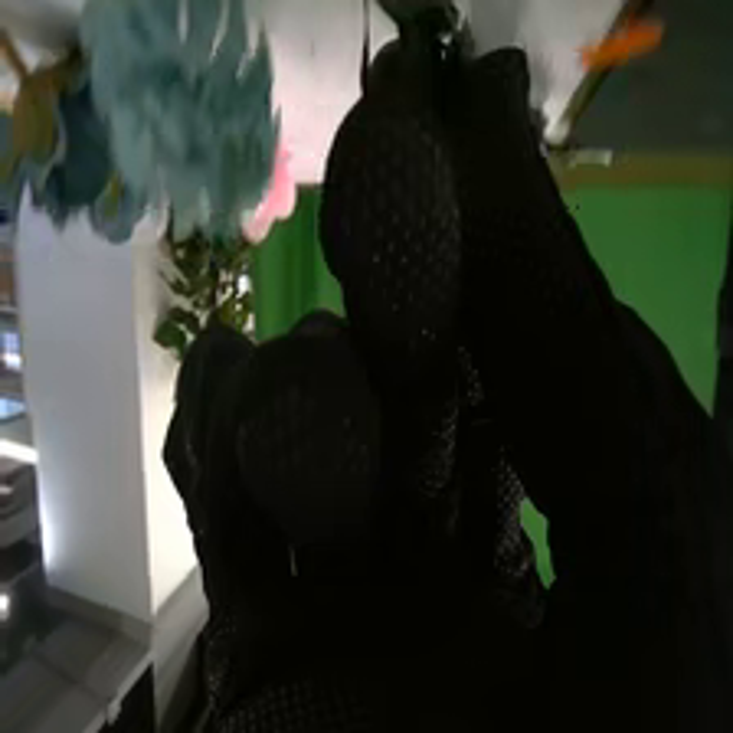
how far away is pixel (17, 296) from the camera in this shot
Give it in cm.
260.7

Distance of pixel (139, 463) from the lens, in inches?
99.7

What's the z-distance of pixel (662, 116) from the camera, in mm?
149

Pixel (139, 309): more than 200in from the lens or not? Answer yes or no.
no

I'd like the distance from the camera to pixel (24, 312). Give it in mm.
2610

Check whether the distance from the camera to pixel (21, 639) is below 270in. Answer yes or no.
yes

